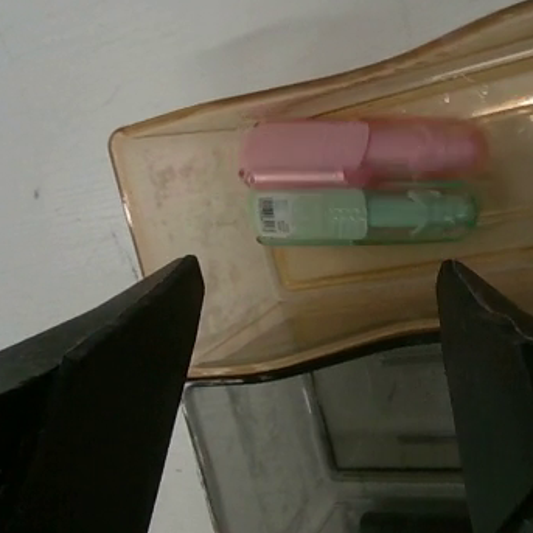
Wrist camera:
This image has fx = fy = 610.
Looking at the image, is the green pen located at (425, 212) situated on the gripper's left or right? Reply in plain English.
Answer:
It's right for the green pen located at (425, 212).
How far forward until the jaws are level with the green pen located at (425, 212)? Reply in plain English.
Answer:
46 mm ahead.
